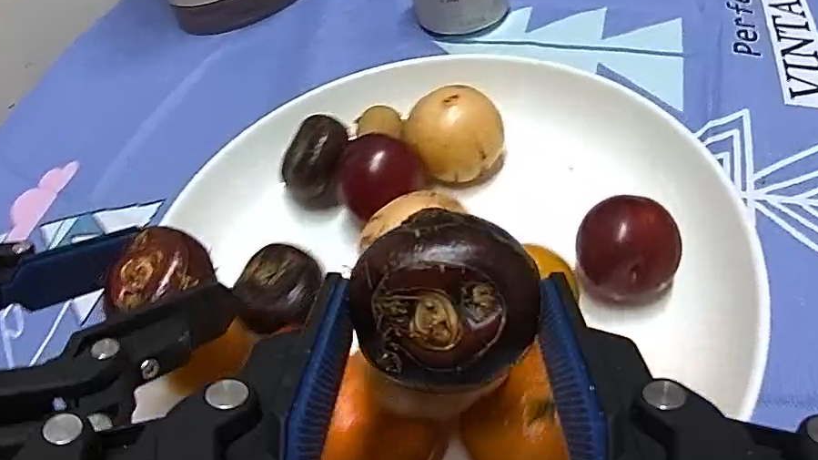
Question: How much distance separates the camera from the white plate?
A) 12.5 centimetres B) 54.4 centimetres C) 26.0 centimetres
Answer: C

Question: What's the grasp width for the brown chestnut at 443,292?
A) 2.8 centimetres B) 3.9 centimetres
Answer: B

Question: Between the brown chestnut at 443,292 and the white plate at 585,140, how far is it?
A) 17.1 centimetres B) 8.3 centimetres C) 4.0 centimetres D) 2.0 centimetres
Answer: A

